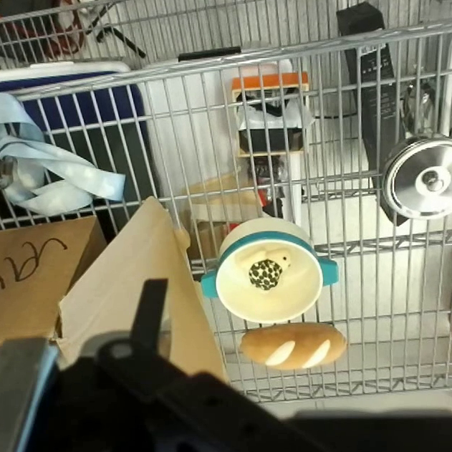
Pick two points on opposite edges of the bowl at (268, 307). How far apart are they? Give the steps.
Physical size ≈ 14.0 cm
Edge pixels: (241, 318), (302, 229)
Size in pixels = √((302 - 241)² + (318 - 229)²) = 108 px
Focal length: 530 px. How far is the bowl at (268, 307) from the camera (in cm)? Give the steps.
Distance = focal length × physical size / size in pixels = 530 × 14.0 / 108 = 68.7 cm
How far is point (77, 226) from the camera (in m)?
0.627
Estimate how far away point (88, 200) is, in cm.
61.3
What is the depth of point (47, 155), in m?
0.573
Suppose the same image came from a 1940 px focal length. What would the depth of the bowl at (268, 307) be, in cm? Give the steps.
Distance = focal length × physical size / size in pixels = 1940 × 14.0 / 108 = 251.5 cm
